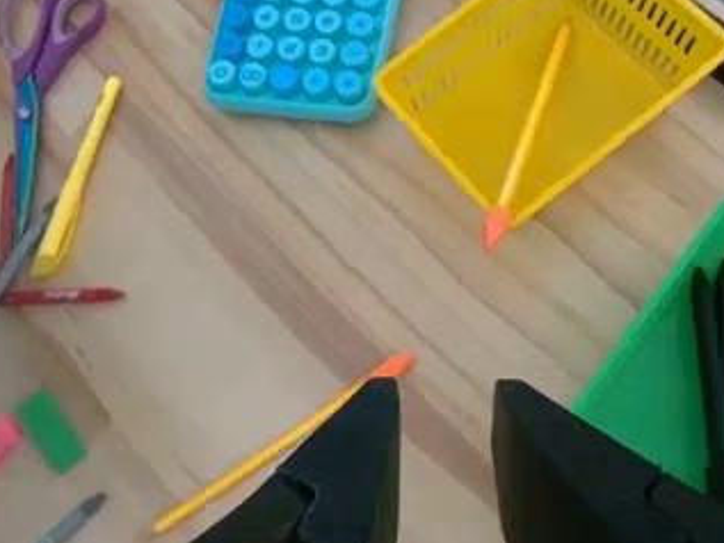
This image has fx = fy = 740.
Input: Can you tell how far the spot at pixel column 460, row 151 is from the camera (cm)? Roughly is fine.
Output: 43 centimetres, roughly.
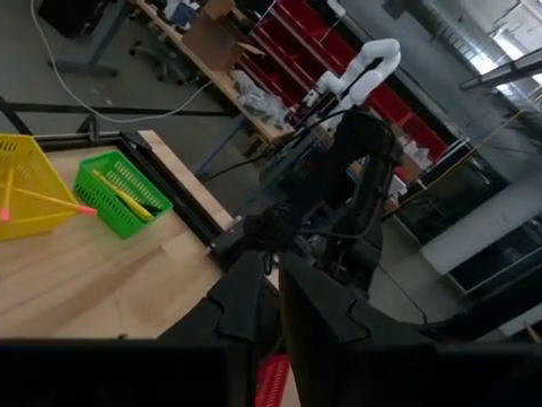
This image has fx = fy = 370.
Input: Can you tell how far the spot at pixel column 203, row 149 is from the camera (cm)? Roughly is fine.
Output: 336 centimetres, roughly.
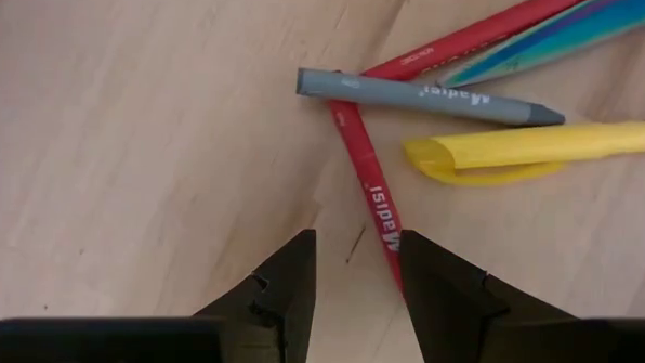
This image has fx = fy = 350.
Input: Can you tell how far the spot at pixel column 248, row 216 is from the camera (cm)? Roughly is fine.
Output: 12 centimetres, roughly.
